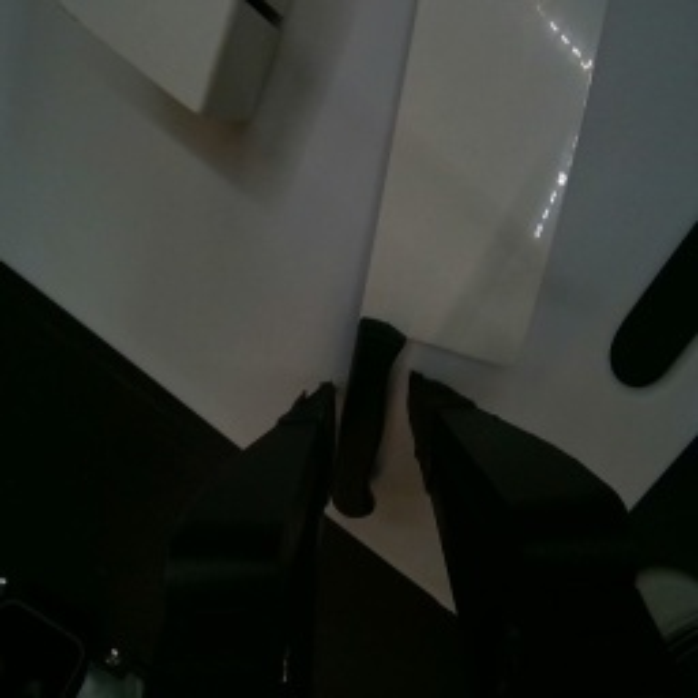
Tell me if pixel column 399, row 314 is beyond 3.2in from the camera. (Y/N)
Y
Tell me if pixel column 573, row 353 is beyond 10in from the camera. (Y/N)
N
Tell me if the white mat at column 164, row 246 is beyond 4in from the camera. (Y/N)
Y
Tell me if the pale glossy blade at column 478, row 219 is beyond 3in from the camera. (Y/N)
Y
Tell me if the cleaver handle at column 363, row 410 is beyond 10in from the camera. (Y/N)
N
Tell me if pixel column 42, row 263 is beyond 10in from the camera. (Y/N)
N
